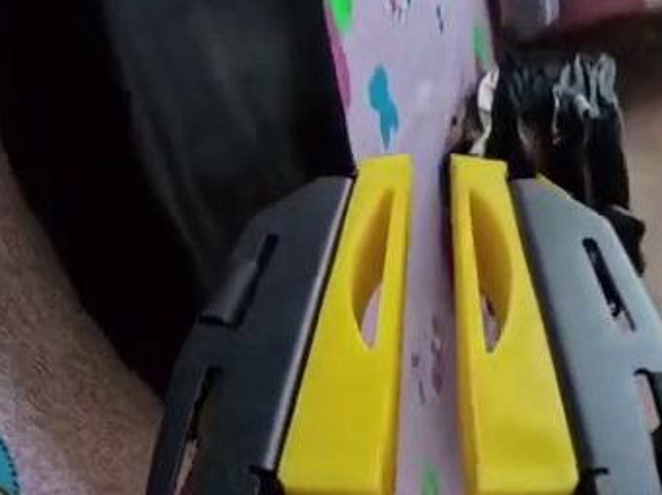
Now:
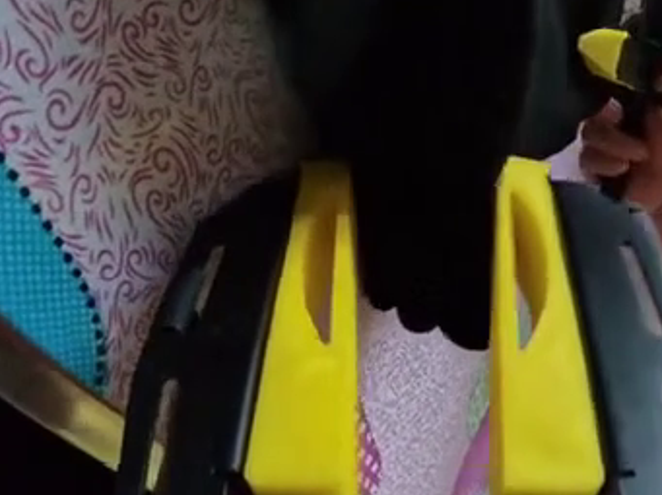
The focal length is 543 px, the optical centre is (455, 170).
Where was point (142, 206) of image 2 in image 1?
[22, 395]
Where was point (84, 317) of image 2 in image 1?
[0, 453]
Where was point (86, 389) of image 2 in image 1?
[6, 491]
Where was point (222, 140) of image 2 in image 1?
[58, 352]
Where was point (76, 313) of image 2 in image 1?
out of view
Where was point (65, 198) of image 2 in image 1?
out of view
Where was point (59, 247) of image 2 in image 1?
out of view
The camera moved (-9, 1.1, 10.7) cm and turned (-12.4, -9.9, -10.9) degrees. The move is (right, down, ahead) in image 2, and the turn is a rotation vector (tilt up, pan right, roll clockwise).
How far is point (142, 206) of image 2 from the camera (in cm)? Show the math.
Match in image 1: (22, 395)
Lens distortion: too large to triangulate
Depth ≈ 10.9 cm
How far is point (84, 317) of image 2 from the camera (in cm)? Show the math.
Match in image 1: (0, 453)
Lens distortion: too large to triangulate
Depth ≈ 9.7 cm
